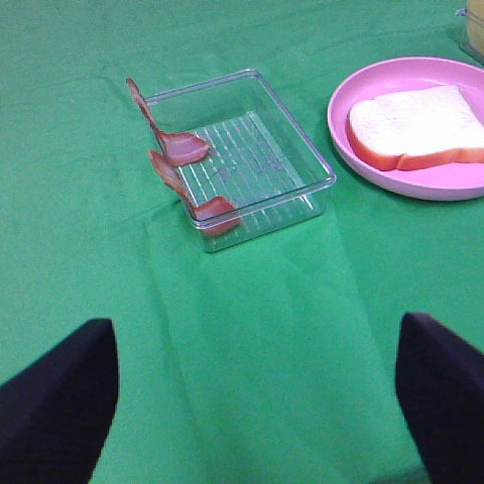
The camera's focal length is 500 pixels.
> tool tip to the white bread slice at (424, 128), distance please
43.8 cm.
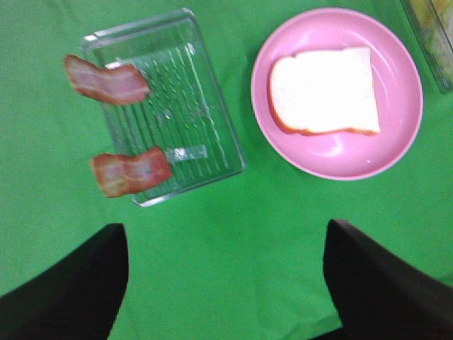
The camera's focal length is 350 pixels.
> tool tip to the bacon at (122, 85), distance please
36.6 cm.
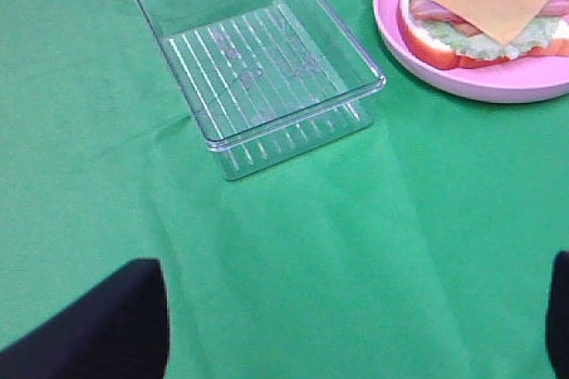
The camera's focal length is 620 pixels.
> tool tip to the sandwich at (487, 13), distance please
41.3 cm.
